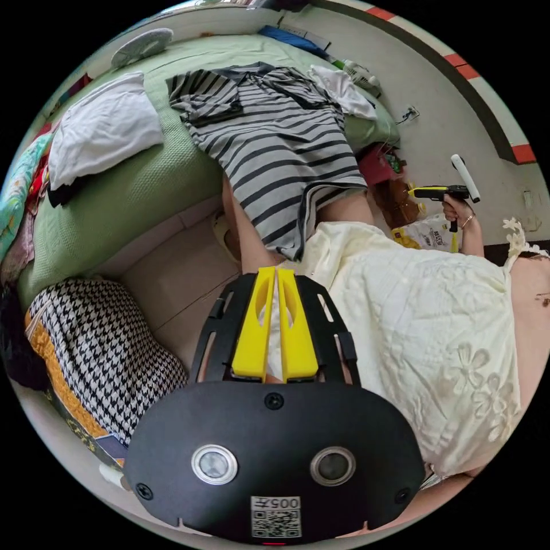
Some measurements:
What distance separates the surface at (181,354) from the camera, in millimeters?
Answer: 591 mm
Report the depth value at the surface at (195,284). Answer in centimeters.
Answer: 62.1 cm
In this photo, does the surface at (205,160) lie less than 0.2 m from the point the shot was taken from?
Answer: no
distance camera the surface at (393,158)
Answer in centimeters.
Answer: 69.9 cm
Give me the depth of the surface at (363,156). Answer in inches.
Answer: 31.9 in
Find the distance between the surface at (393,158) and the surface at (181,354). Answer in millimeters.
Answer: 1629 mm
